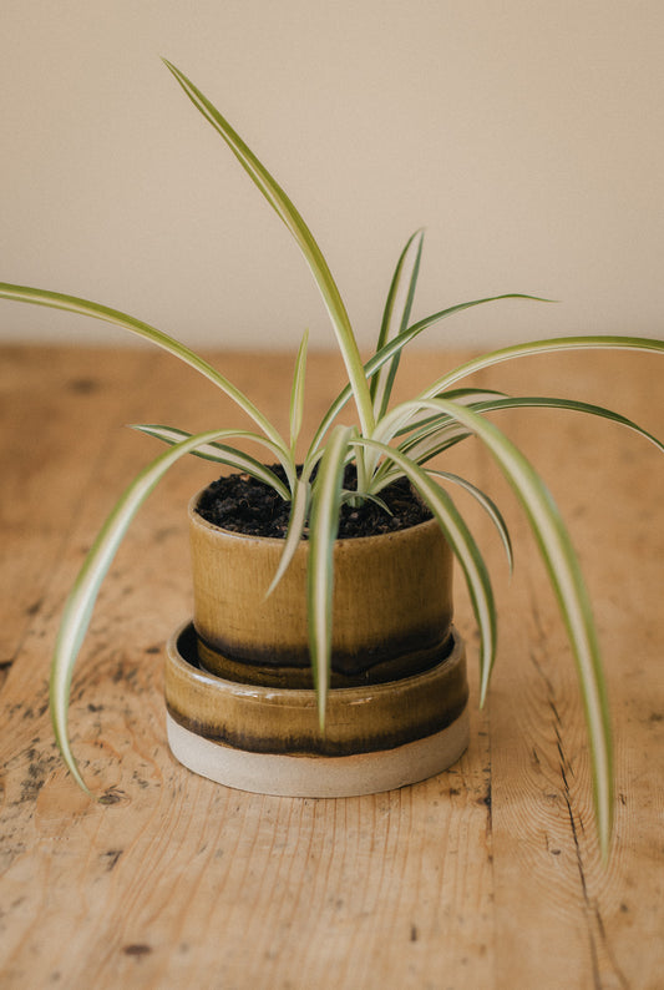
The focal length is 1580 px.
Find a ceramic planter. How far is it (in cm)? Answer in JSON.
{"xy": [273, 676], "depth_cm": 72.7}
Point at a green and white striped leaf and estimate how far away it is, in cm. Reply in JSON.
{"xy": [564, 594], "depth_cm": 60.5}
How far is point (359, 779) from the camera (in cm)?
73.6
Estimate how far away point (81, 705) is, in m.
0.84
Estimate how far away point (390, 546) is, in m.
0.71
